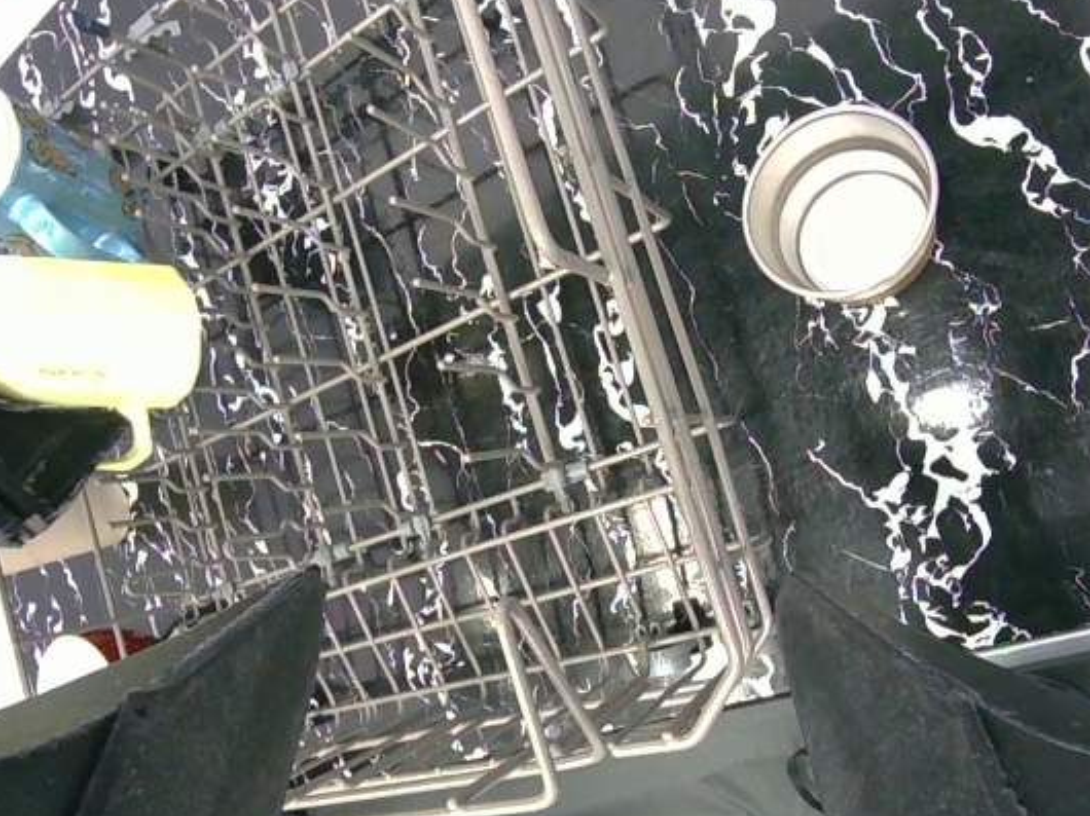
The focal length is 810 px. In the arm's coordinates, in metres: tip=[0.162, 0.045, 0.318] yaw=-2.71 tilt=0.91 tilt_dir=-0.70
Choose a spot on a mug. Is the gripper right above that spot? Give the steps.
Mug: pixel (66, 334)
Spot straight below the gripper: (840, 484)
Offset right in the image ≈ -0.335 m
Offset up in the image ≈ 0.078 m
Image right, in the arm's axes = (cos(yaw), sin(yaw)) = (cos(-2.71), sin(-2.71)) = (-0.908, -0.418)
Image up, in the arm's axes = (-sin(yaw), cos(yaw)) = (0.418, -0.908)
Move = offset right × image right + offset up × image up = -0.335 × (-0.908, -0.418) + 0.078 × (0.418, -0.908) = (0.337, 0.069) m
Target = tip + move = (0.162, 0.045) + (0.337, 0.069) = (0.499, 0.114) m
Length of the move = √(0.337² + 0.069²) = 0.344 m
Lined up (within 0.02 m)? 0.344 ≥ 0.02, so no
